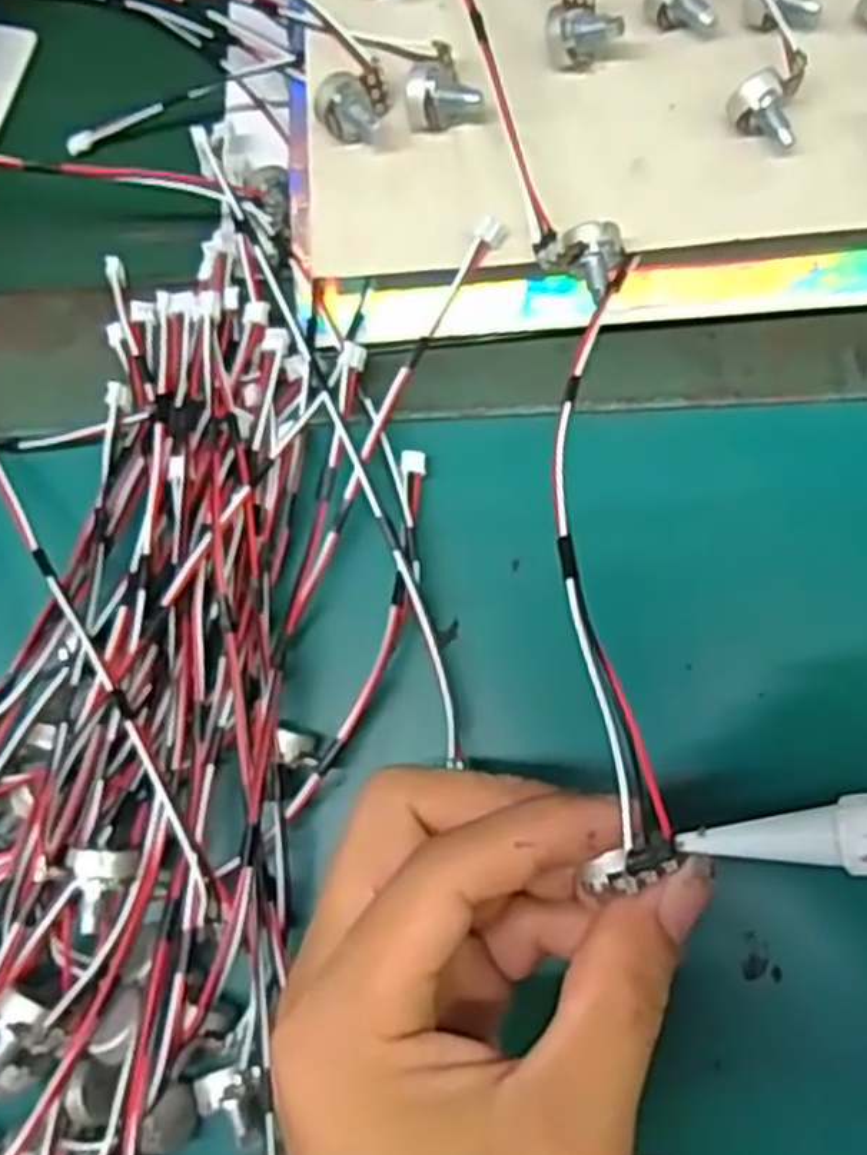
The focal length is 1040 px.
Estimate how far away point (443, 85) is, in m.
0.285
